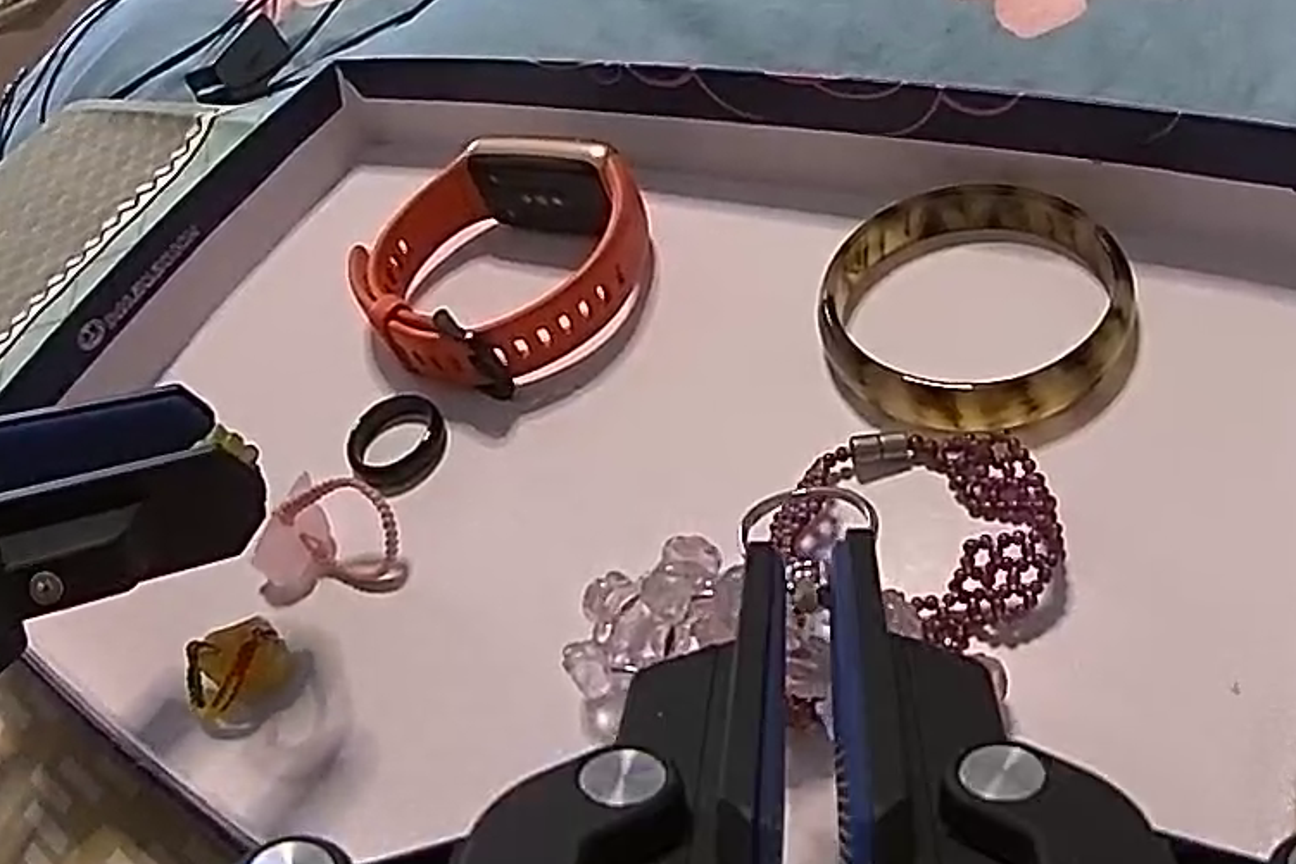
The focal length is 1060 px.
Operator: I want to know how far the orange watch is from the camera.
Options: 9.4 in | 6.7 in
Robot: 9.4 in
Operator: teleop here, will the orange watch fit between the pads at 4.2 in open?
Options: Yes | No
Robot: Yes
